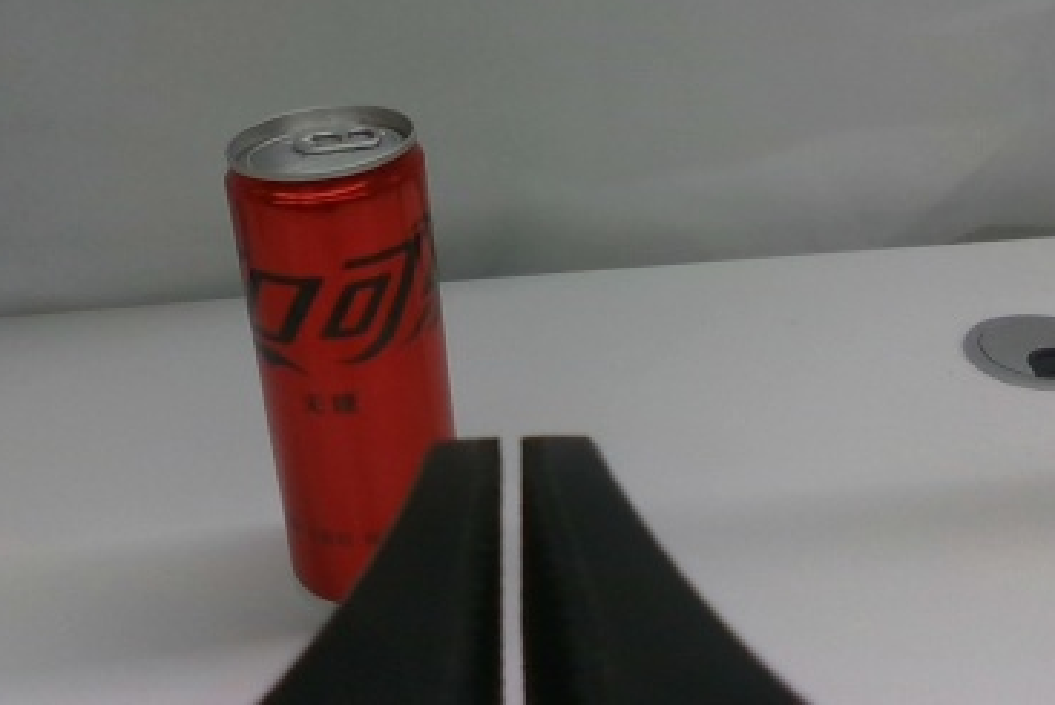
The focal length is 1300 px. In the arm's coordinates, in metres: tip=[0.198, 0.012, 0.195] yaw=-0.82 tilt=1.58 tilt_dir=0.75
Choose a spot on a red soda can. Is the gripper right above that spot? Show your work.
Red soda can: pixel (326, 176)
Going straight down, the gripper lands: below the image
Error right in the image: about -0.047 m
Error up in the image: about 0.220 m
Image right, in the arm's axes = (cos(yaw), sin(yaw)) = (cos(-0.82), sin(-0.82)) = (0.682, -0.731)
Image up, in the arm's axes = (-sin(yaw), cos(yaw)) = (0.731, 0.682)
Move = error right * image right + error up * image up = -0.047 * (0.682, -0.731) + 0.220 * (0.731, 0.682) = (0.129, 0.184) m
New position = tip + move = (0.198, 0.012) + (0.129, 0.184) = (0.327, 0.196) m
Length of the move = sqrt(0.129^2 + 0.184^2) = 0.225 m
Lined up (within 0.02 m)? 0.225 >= 0.02, so no
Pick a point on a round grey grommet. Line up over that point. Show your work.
Round grey grommet: pixel (1033, 349)
Going straight down, the gripper lands: below the image
Error right in the image: about 0.198 m
Error up in the image: about 0.356 m
Image right, in the arm's axes = (cos(yaw), sin(yaw)) = (cos(-0.82), sin(-0.82)) = (0.682, -0.731)
Image up, in the arm's axes = (-sin(yaw), cos(yaw)) = (0.731, 0.682)
Move = error right * image right + error up * image up = 0.198 * (0.682, -0.731) + 0.356 * (0.731, 0.682) = (0.395, 0.098) m
New position = tip + move = (0.198, 0.012) + (0.395, 0.098) = (0.593, 0.110) m
Length of the move = sqrt(0.395^2 + 0.098^2) = 0.407 m
Lined up to begin with (within 0.02 m)? 0.407 >= 0.02, so no
